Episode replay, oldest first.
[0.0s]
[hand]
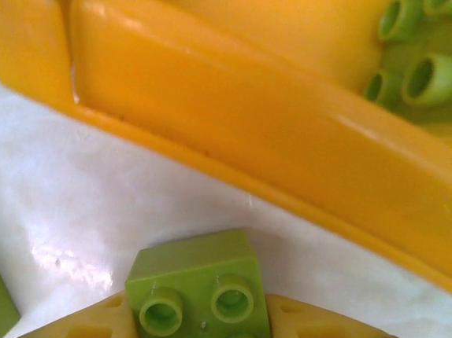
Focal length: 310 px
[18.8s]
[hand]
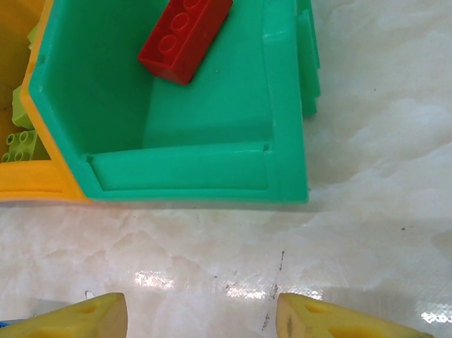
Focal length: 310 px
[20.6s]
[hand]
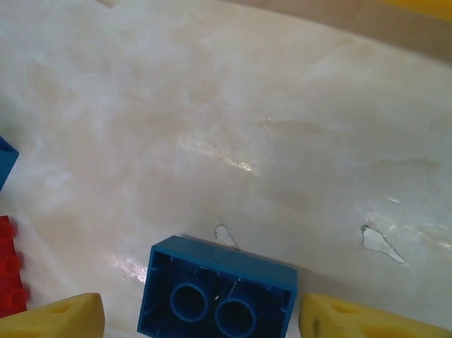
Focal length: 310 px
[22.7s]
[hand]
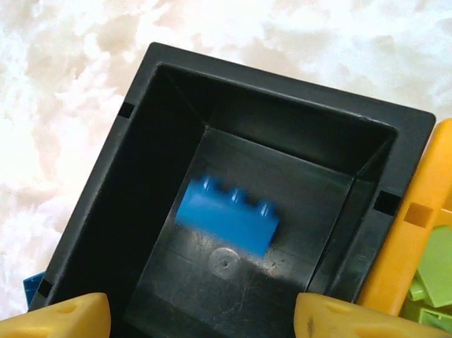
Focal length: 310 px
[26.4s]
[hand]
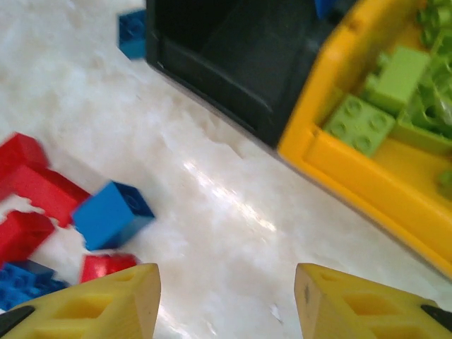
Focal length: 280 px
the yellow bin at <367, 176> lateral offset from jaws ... 7.1 cm right.
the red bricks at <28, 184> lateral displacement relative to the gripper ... 14.9 cm left.
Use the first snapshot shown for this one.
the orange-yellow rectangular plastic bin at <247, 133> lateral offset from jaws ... 0.7 cm right.
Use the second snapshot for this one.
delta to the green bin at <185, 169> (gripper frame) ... 0.7 cm left; 2.1 cm up; 6.3 cm forward.
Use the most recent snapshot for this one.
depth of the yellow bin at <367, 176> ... 14.1 cm.
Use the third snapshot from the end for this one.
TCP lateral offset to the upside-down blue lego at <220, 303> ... 0.6 cm right.
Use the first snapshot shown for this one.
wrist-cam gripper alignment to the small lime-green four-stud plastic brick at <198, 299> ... 0.1 cm left; 1.6 cm up.
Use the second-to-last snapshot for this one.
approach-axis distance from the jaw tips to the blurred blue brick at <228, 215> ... 8.1 cm.
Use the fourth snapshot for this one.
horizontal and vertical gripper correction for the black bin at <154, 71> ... 2.1 cm left; 6.1 cm up.
